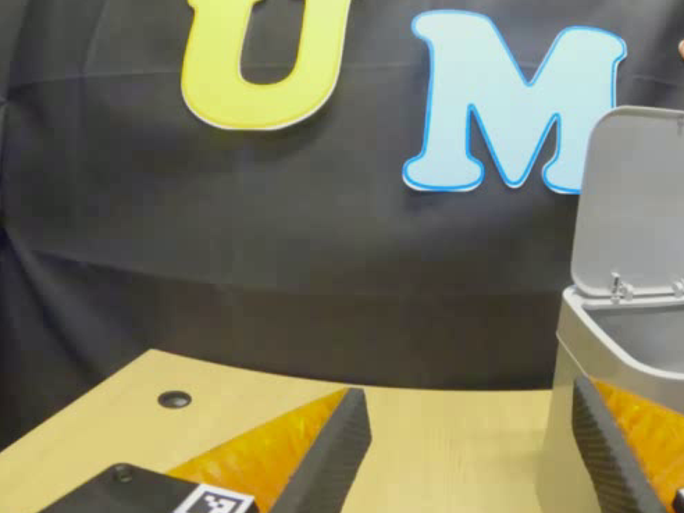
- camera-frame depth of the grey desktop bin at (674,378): 8.8 inches
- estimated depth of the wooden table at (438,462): 21.9 inches
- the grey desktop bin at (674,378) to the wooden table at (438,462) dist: 16.4 inches
